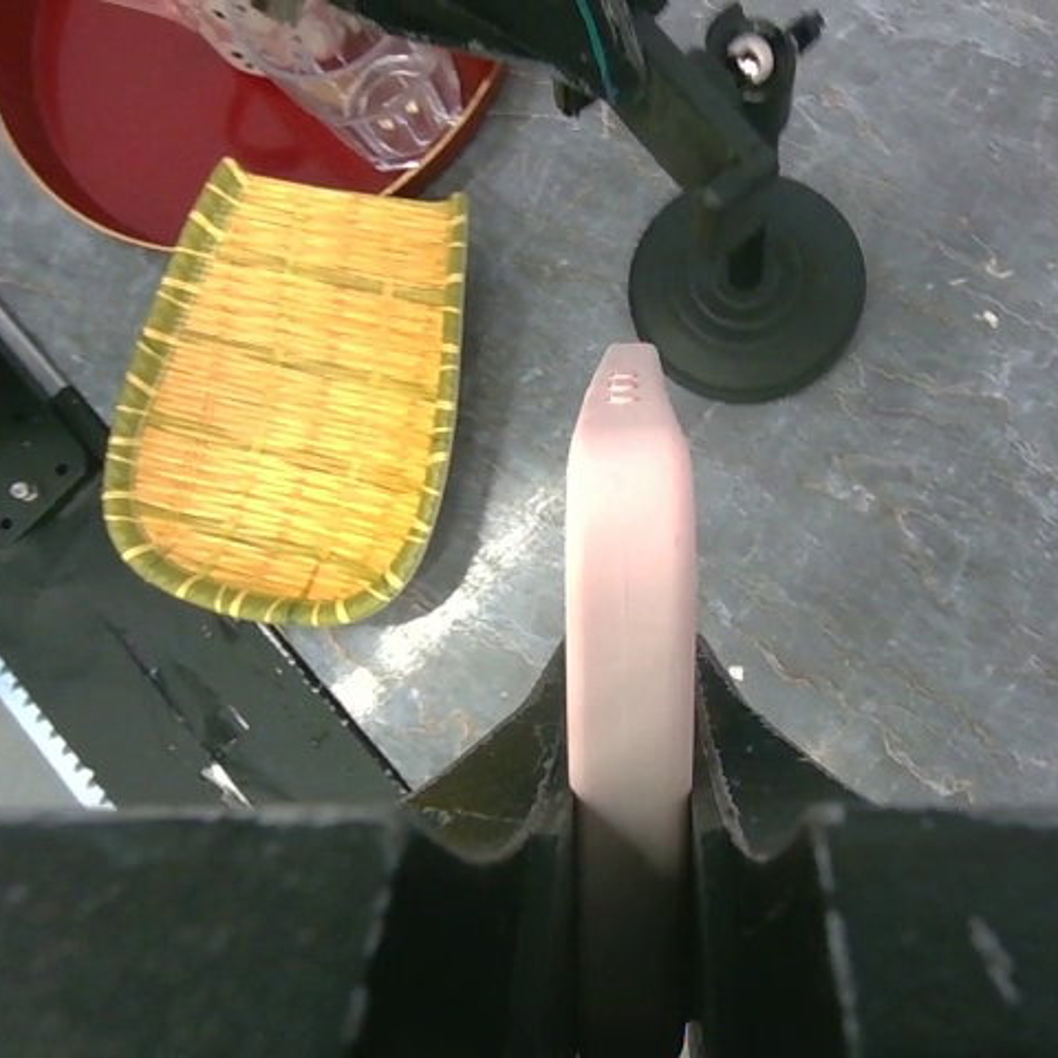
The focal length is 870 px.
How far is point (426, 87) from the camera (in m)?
0.42
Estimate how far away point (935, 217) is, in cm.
41.2
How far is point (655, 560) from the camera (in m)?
0.08
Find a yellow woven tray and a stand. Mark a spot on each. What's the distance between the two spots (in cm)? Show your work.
Yellow woven tray: pixel (285, 428), depth ≈ 42.8 cm
Stand: pixel (750, 325), depth ≈ 39.7 cm
Gap in the image plane ≈ 23.2 cm
Depth gap = 42.8 - 39.7 = 3.1 cm
Total distance = sqrt(gap in the image plane^2 + depth gap^2) = sqrt(23.2^2 + 3.1^2) = 23.4 cm
